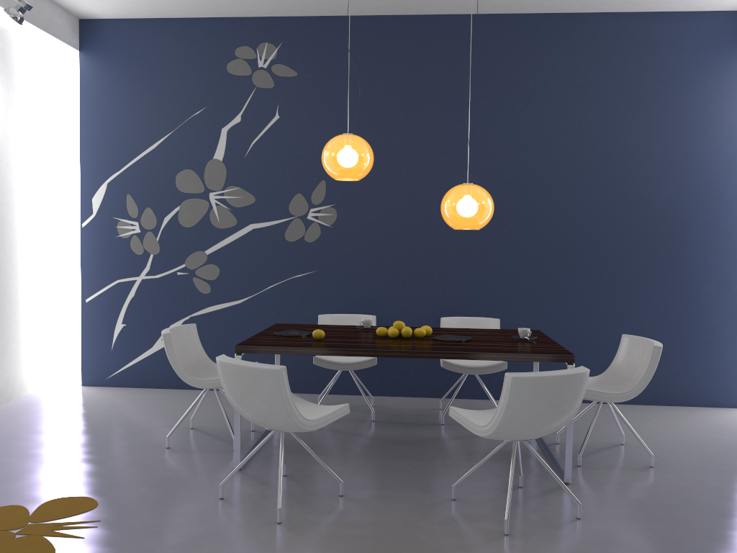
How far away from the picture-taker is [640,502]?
11.7 feet

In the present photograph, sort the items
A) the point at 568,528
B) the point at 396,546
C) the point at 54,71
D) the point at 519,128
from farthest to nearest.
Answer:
the point at 54,71
the point at 519,128
the point at 568,528
the point at 396,546

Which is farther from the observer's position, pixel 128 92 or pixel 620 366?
pixel 128 92

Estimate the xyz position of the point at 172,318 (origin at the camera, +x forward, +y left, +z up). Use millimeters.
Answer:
(6093, 1872, -402)

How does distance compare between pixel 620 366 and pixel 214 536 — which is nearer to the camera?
pixel 214 536

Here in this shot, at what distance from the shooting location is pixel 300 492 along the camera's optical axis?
363 cm

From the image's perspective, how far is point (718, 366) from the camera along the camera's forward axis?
572 centimetres

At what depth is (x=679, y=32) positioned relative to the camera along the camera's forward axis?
561cm

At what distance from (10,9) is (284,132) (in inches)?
91.0

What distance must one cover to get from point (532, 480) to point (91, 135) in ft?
16.3

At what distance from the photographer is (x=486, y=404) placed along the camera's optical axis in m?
5.73

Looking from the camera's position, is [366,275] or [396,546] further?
[366,275]

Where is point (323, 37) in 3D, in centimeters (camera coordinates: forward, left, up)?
(585, 41, 219)

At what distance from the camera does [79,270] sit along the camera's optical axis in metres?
6.46

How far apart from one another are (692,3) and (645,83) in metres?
0.72

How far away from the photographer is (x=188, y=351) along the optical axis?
15.3ft

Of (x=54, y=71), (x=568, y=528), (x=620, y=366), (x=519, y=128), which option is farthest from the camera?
(x=54, y=71)

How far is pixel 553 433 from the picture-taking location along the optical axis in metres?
4.85

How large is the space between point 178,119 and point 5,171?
1541mm

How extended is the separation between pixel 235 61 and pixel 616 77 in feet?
11.3

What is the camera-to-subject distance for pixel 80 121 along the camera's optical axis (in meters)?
6.07

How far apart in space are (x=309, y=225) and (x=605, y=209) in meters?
2.69

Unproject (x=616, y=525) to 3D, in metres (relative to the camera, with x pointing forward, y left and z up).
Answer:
(3.27, -1.27, -1.27)
